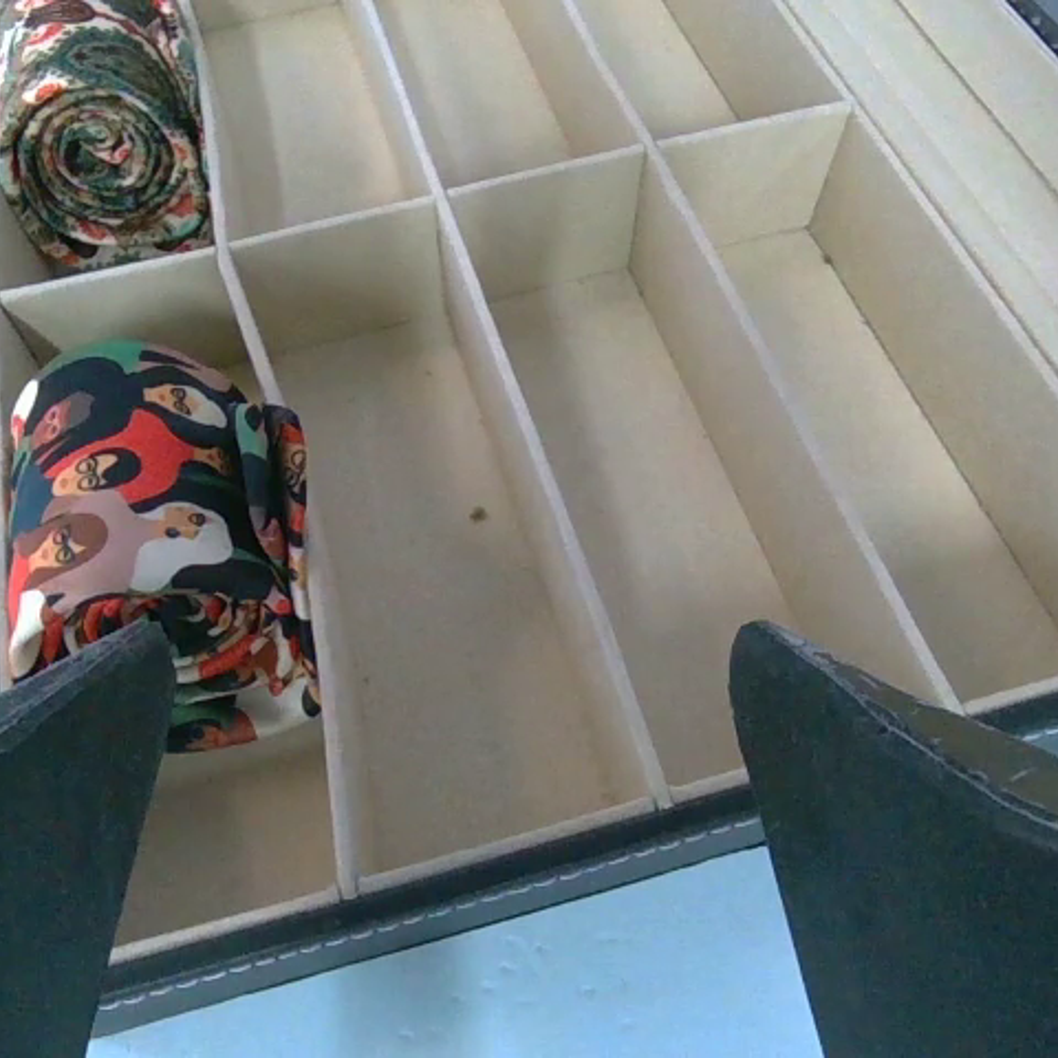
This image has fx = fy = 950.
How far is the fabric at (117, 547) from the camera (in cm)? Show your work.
Real size ≈ 5.5 cm
Edges: (12, 551), (303, 541)
Apparent size = √((303 − 12)² + (551 − 541)²) = 291 px
Distance from the camera = focal length × real size ÷ apparent size = 950 × 5.5 ÷ 291 = 18.0 cm
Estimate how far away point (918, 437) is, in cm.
25.3
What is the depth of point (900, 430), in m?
0.255
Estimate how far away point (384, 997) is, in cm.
19.9
